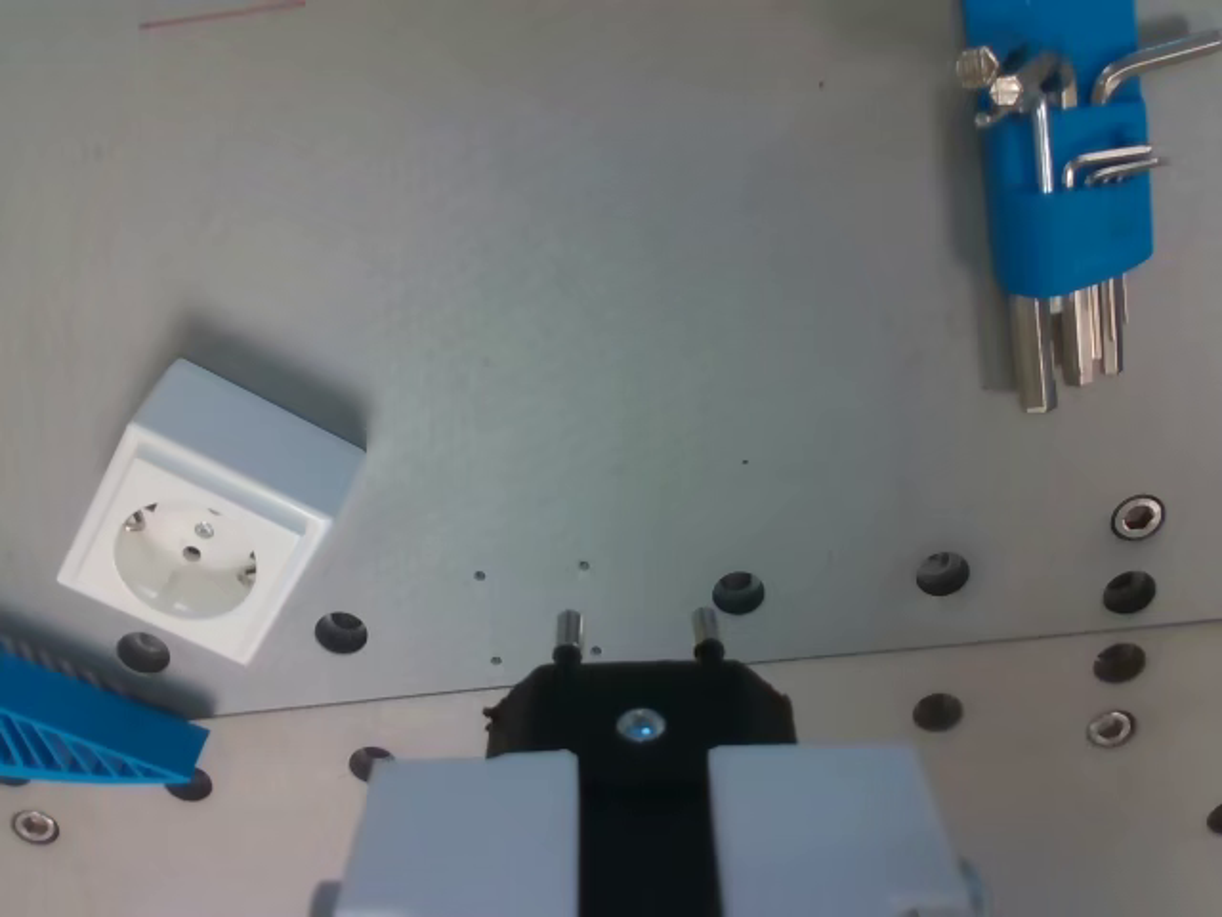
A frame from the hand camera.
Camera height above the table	13.3 inches
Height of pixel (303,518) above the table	1.9 inches
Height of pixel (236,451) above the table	1.4 inches
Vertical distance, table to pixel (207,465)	1.8 inches
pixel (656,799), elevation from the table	9.9 inches
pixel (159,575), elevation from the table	1.6 inches
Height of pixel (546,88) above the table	0.0 inches
